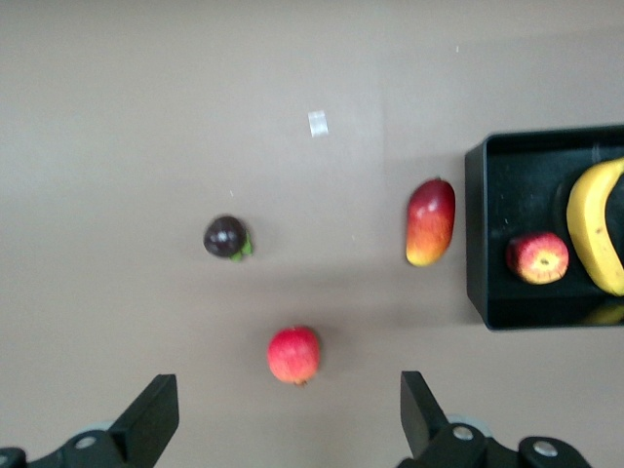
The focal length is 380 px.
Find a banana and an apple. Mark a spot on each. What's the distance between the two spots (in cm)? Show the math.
Banana: pixel (595, 225), depth ~ 50.2 cm
Apple: pixel (536, 259), depth ~ 49.2 cm
Difference in the image plane ~ 9.6 cm
Depth difference = 50.2 - 49.2 = 1.0 cm
Distance = sqrt(difference in the image plane**2 + depth difference**2) = sqrt(9.6**2 + 1.0**2) = 9.7 cm
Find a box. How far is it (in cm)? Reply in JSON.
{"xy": [476, 234], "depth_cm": 49.4}
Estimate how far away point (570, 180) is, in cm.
53.2
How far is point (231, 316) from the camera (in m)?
0.593
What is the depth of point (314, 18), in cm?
52.2
